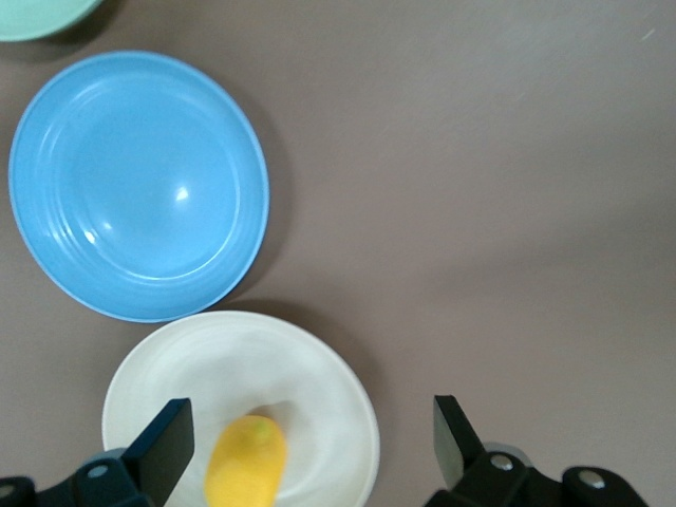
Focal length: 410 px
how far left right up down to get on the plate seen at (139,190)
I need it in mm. Left: 143 millimeters, then up: 92 millimeters
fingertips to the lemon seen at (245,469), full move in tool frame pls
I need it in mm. Left: 56 millimeters, then down: 108 millimeters, then forward: 115 millimeters
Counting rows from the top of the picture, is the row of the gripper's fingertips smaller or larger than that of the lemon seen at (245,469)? Smaller
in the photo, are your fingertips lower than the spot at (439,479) No
